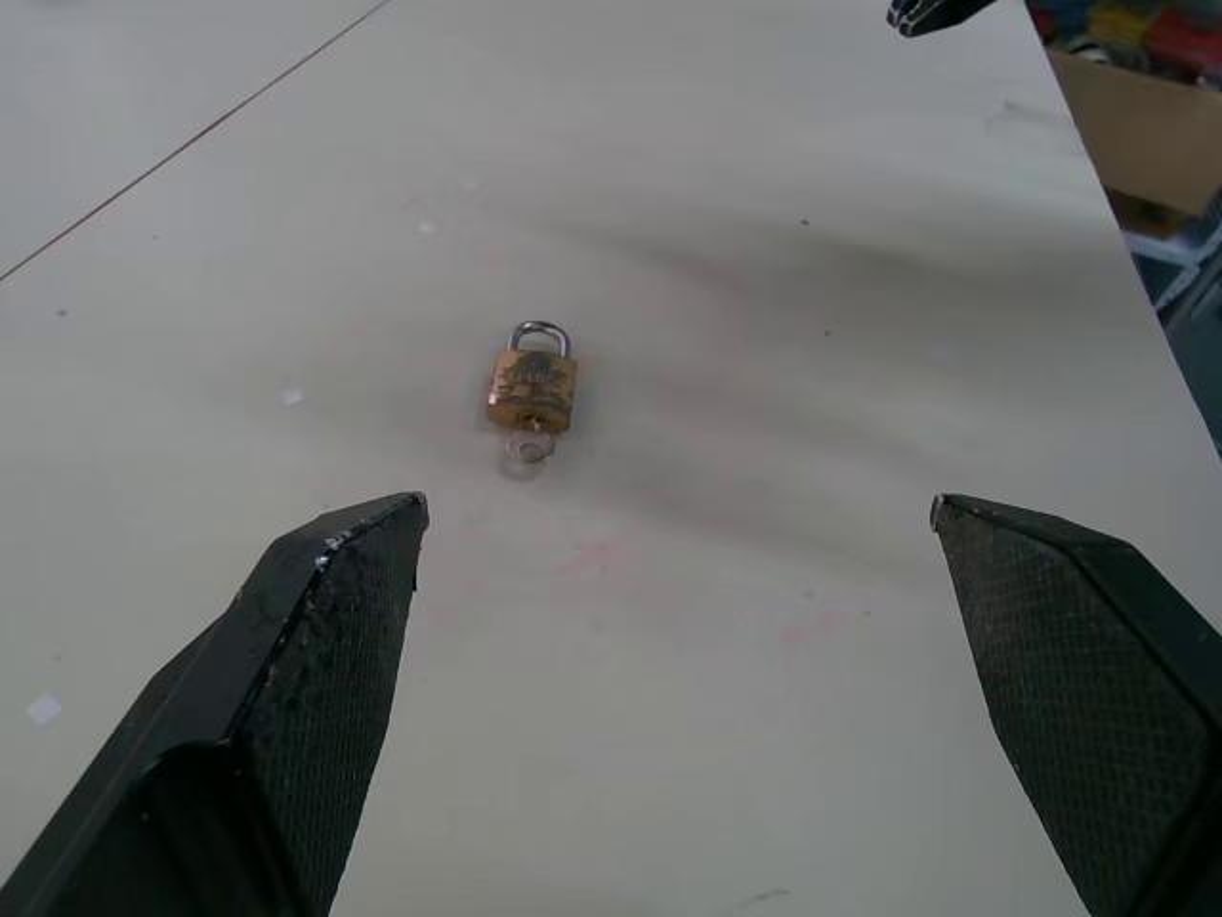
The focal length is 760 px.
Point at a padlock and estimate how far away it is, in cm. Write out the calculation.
Location: (531, 381)
Edge pixels: (496, 370), (573, 383)
Apparent size = √((573 − 496)² + (383 − 370)²) = 78 px
Physical size ≈ 2.1 cm
Distance = focal length × physical size / apparent size = 760 × 2.1 / 78 = 20.5 cm
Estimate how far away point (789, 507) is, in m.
0.200
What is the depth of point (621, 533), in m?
0.187
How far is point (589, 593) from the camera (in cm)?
17.3
